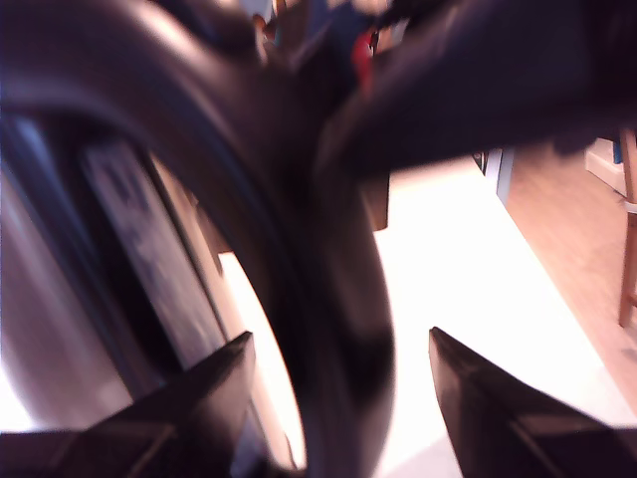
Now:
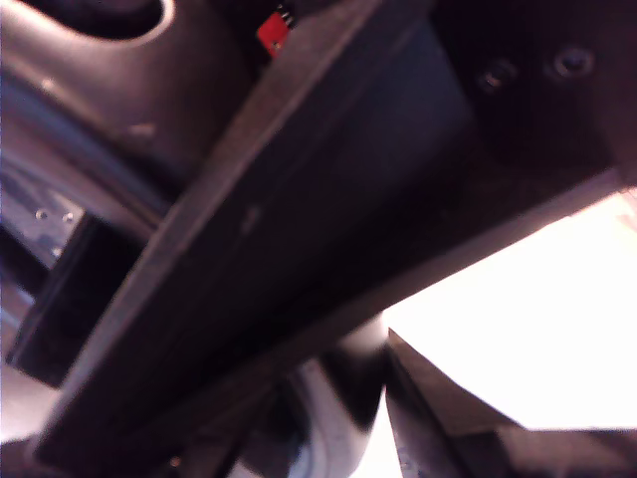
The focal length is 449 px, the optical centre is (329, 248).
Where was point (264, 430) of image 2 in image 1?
on the gripper
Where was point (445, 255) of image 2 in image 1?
moved
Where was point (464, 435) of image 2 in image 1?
on the gripper
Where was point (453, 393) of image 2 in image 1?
on the gripper
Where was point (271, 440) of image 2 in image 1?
on the gripper
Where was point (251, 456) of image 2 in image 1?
on the gripper
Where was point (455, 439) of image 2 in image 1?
on the gripper
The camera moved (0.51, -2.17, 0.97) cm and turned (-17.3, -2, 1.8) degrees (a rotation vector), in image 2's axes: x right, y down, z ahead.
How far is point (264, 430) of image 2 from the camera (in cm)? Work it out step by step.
Match in image 1: it moves with the camera, so can't triangulate
Depth by eye ≈ 9.0 cm
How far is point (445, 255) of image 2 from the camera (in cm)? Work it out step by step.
Match in image 1: it moved, so can't triangulate
Depth by eye ≈ 6.2 cm
